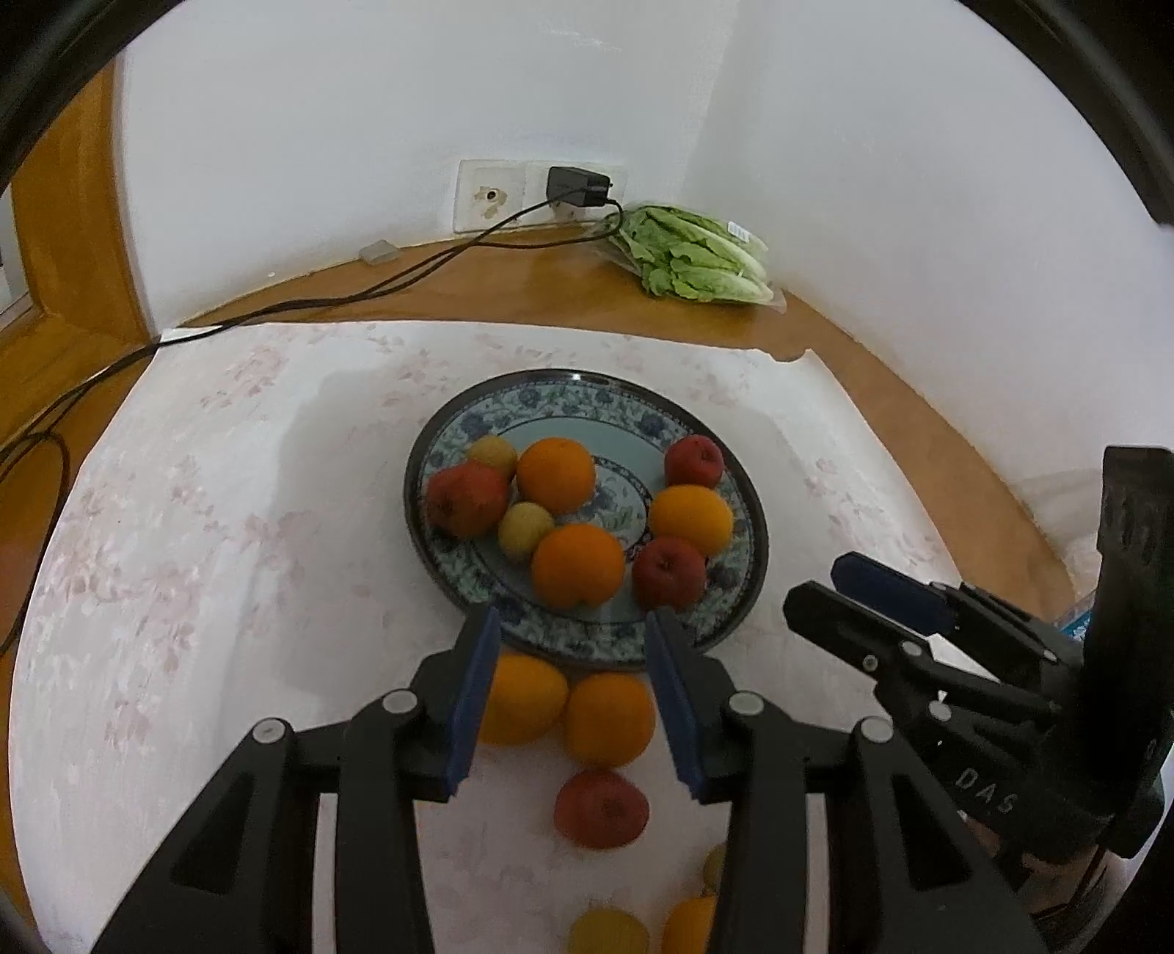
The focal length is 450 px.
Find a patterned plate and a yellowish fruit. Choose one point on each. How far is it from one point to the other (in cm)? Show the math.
Patterned plate: at (621, 422), depth ≈ 25.7 cm
Yellowish fruit: at (523, 525), depth ≈ 17.6 cm
Gap across the image ≈ 7.4 cm
Depth gap = 25.7 - 17.6 = 8.1 cm
Straight-line distance = √(gap across the image² + depth gap²) = √(7.4² + 8.1²) = 11.0 cm
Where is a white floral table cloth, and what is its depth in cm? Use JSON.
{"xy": [234, 571], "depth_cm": 15.7}
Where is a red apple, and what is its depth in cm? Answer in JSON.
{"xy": [695, 459], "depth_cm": 21.4}
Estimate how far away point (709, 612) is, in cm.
18.5
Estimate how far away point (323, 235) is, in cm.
32.1
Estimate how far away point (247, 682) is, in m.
0.131
